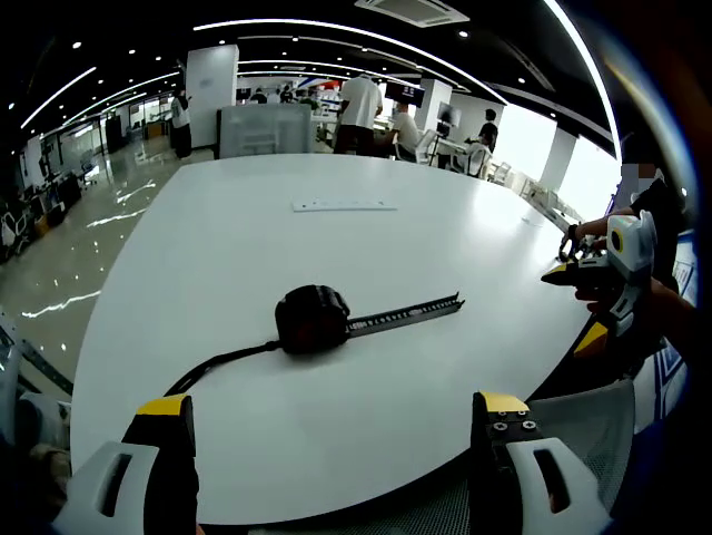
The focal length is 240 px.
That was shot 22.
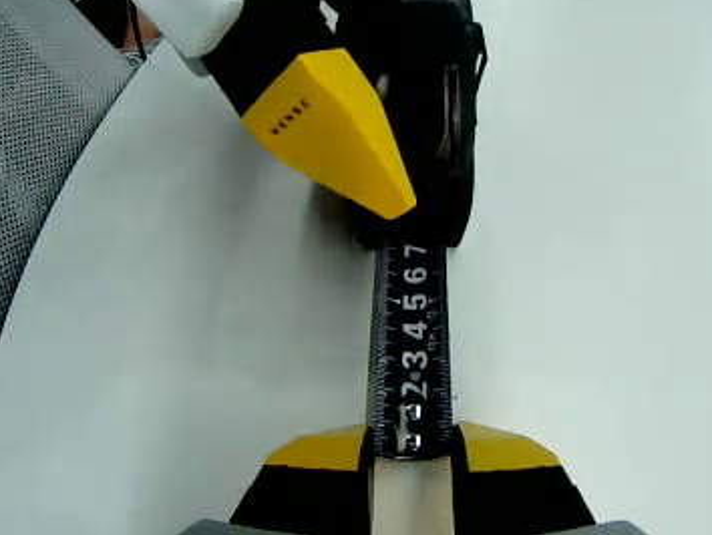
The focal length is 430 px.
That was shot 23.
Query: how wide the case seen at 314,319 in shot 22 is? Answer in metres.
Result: 0.089 m
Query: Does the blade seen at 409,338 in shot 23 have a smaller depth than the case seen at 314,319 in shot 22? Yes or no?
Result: Yes
